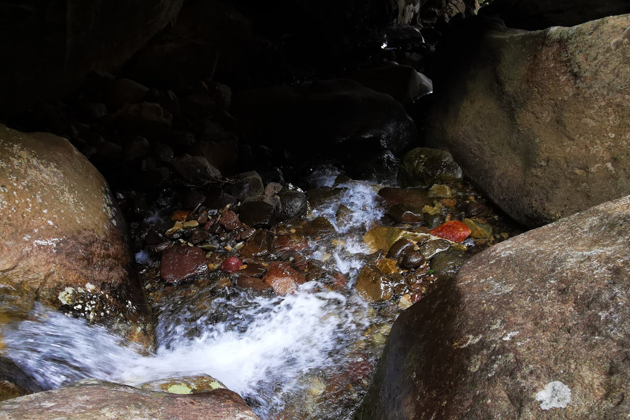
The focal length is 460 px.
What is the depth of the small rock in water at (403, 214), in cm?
453.7
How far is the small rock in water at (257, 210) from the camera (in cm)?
468.0
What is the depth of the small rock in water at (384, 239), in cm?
420.7
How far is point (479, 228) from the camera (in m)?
4.14
